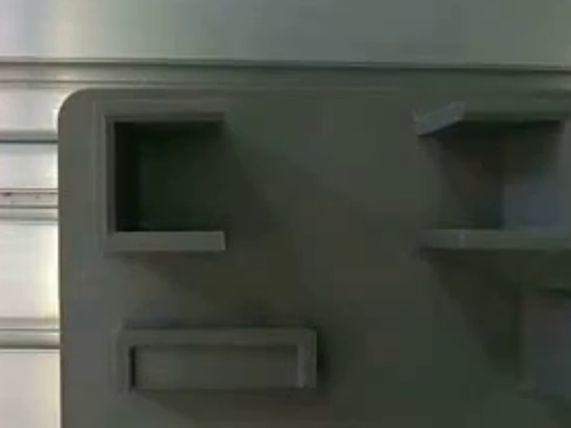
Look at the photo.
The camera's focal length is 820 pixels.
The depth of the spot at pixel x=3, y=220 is 24.3 centimeters.
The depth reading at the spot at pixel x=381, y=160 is 25.1 centimeters.
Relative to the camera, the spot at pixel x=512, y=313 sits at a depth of 25.8 centimeters.
